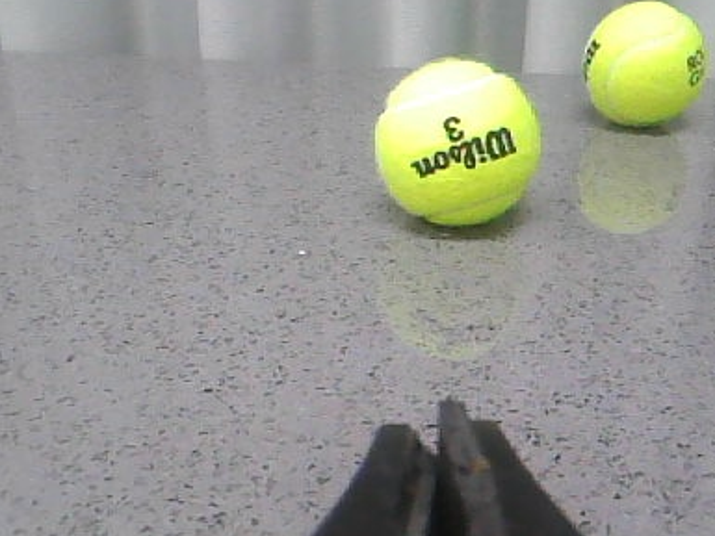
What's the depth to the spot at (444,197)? about 14 inches
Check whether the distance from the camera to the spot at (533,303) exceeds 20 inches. no
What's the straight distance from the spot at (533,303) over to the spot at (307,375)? about 4 inches
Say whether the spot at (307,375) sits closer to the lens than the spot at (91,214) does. yes
